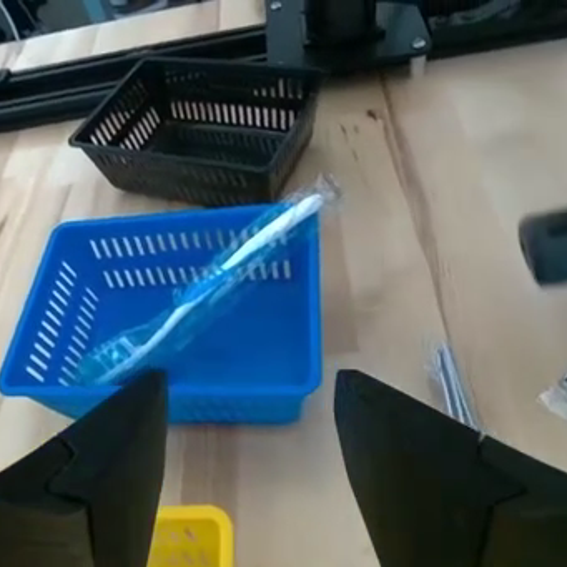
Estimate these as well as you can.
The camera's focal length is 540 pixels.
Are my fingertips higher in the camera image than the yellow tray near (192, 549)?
Yes
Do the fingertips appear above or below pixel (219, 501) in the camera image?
Above
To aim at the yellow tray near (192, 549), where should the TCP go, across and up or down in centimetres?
left: 1.6, then down: 11.5
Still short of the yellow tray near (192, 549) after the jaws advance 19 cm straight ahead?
No
